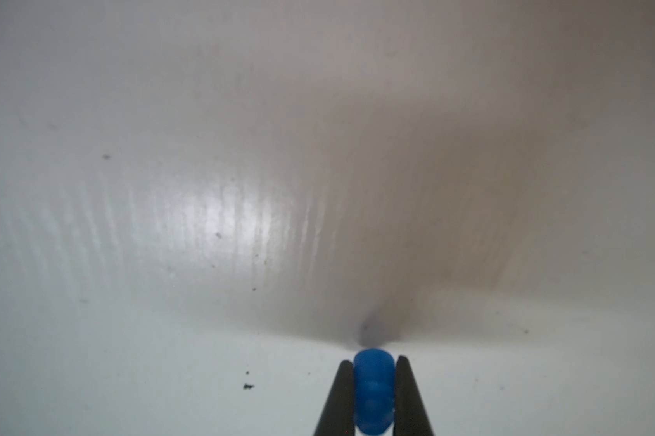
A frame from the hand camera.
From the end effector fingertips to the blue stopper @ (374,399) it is 12 millimeters.
